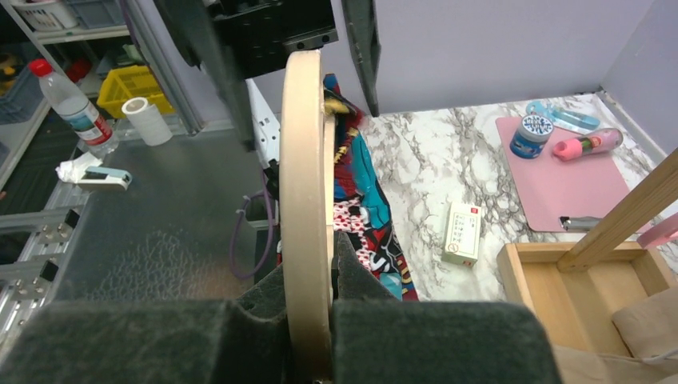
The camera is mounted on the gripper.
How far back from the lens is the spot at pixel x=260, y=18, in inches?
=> 9.2 inches
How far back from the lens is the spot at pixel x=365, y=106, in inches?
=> 34.5 inches
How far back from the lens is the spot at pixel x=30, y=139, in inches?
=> 80.0 inches
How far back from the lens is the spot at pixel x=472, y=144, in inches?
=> 30.6 inches
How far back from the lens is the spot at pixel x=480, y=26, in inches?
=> 29.3 inches
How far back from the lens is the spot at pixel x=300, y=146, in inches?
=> 2.6 inches
